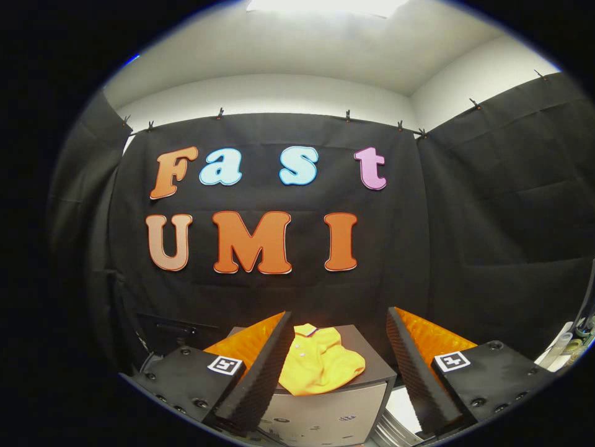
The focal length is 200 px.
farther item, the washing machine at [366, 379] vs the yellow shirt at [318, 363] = the yellow shirt
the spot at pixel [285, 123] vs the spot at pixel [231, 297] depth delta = 11 inches
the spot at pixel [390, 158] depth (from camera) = 46 inches
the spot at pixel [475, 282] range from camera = 27 inches
